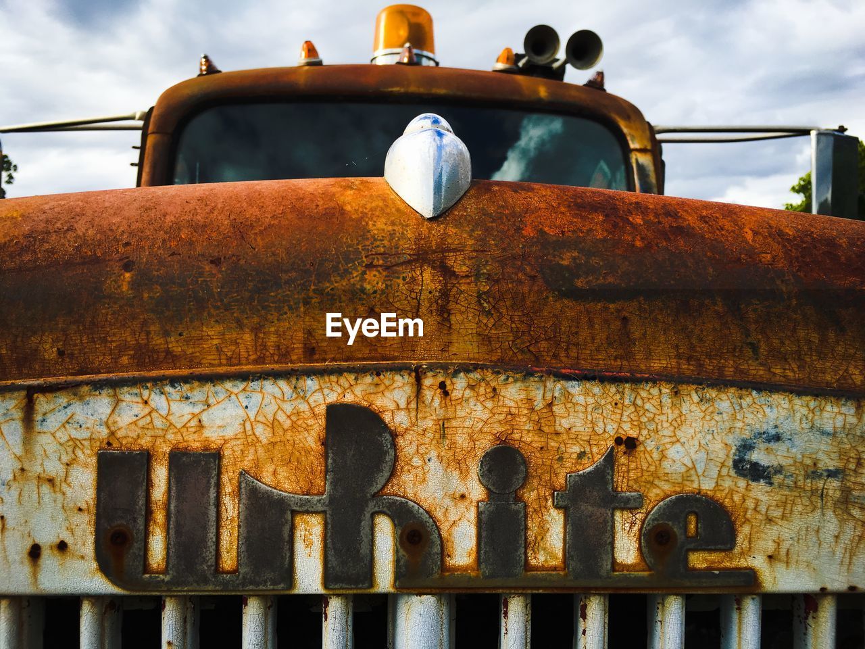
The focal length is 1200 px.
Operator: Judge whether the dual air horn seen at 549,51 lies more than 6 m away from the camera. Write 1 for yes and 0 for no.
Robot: 0
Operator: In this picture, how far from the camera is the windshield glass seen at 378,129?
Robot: 3.9 m
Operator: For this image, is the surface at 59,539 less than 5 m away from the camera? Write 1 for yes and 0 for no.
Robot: 1
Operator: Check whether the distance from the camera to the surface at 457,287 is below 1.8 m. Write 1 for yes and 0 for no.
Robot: 0
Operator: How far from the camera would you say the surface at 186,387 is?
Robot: 2.6 m
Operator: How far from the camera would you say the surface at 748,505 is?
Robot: 2.6 m
